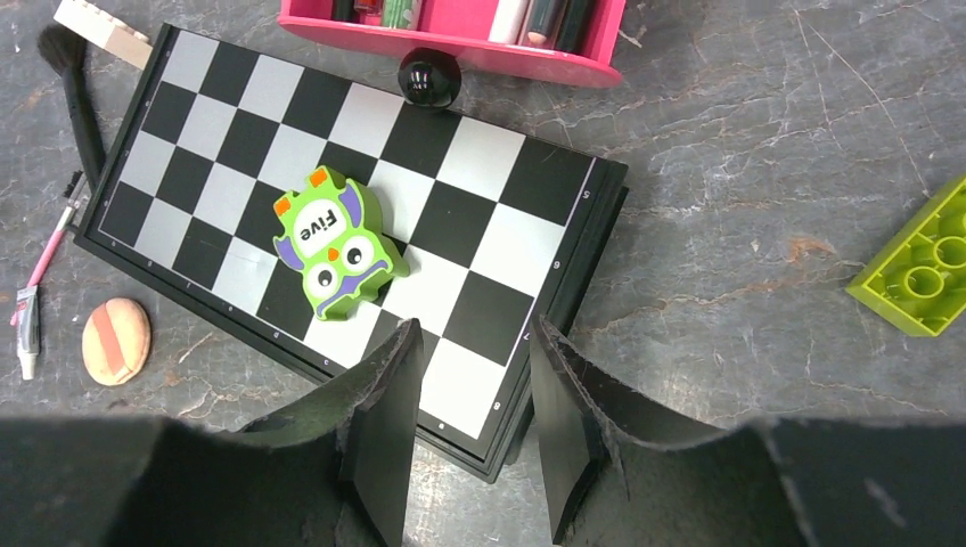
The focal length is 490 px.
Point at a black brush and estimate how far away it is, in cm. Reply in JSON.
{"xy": [62, 46], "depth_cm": 38.7}
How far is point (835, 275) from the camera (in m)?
0.226
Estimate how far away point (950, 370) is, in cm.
21.0
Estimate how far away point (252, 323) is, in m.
0.274
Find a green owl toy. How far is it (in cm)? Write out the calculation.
Pixel: (333, 245)
Edge pixels: (305, 192), (372, 299)
Apparent span = √((372 - 305)² + (299 - 192)²) = 126 px
True span ≈ 6.5 cm
Distance from the camera = focal length · true span / apparent span = 490 · 6.5 / 126 = 25.3 cm
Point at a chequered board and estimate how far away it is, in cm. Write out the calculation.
Pixel: (250, 119)
Edge pixels: (282, 347), (389, 94)
Apparent span = √((389 - 282)² + (347 - 94)²) = 275 px
True span ≈ 14.8 cm
Distance from the camera = focal length · true span / apparent span = 490 · 14.8 / 275 = 26.4 cm
